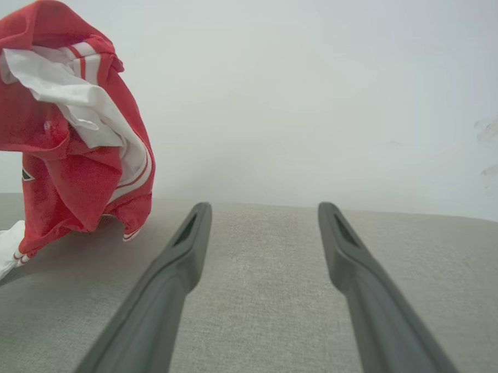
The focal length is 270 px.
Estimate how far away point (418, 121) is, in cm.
53.0
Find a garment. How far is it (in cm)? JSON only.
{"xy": [59, 131], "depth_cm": 19.4}
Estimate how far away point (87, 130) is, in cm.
20.0
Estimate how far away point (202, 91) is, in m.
0.57
